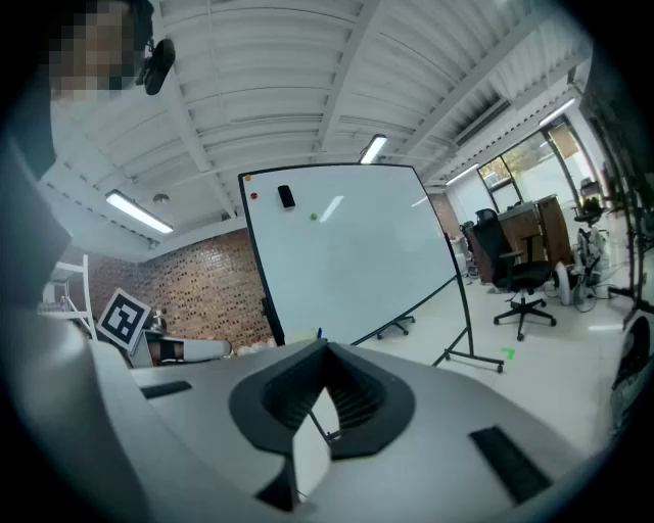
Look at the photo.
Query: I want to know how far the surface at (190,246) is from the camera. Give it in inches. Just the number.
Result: 92.2
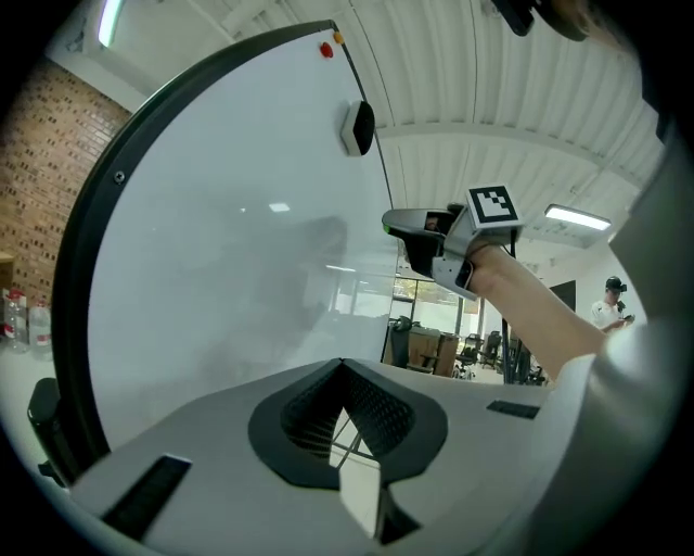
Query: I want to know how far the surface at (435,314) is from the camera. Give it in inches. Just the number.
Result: 168.5
